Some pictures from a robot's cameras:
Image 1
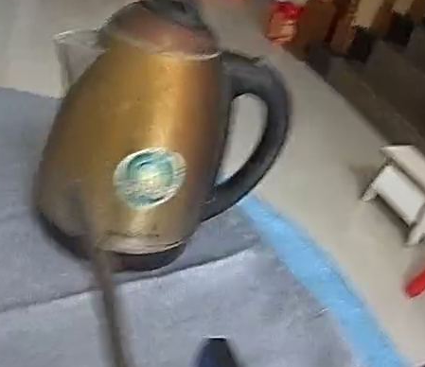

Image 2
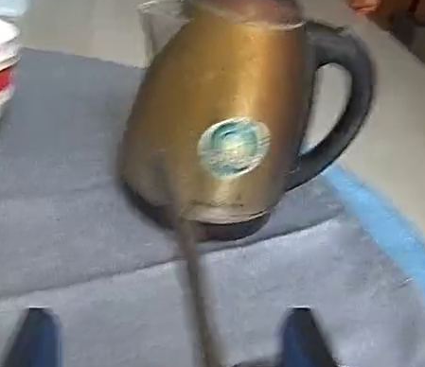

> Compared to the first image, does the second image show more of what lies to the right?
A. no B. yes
A. no
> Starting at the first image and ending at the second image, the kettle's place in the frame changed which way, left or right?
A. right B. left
A. right
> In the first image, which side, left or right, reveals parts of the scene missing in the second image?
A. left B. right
B. right
